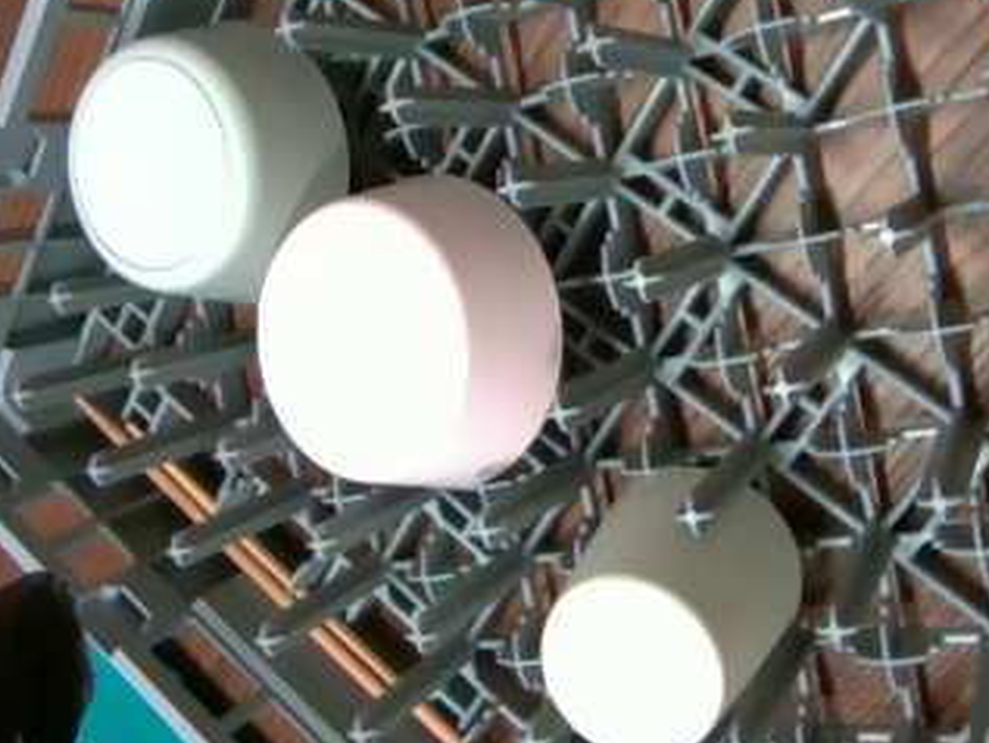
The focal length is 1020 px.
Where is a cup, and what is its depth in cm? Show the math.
Location: (207, 160)
Edges: (112, 263), (288, 48)
Span in the image = √((288 − 112)² + (263 − 48)²) = 278 px
Physical span ≈ 10.9 cm
Distance = focal length × physical span ÷ span in the image = 1020 × 10.9 ÷ 278 = 40.0 cm
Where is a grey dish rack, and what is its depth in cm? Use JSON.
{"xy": [656, 145], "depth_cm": 38.6}
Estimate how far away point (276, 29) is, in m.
0.443
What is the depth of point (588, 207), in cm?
39.5
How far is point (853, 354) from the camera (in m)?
0.360
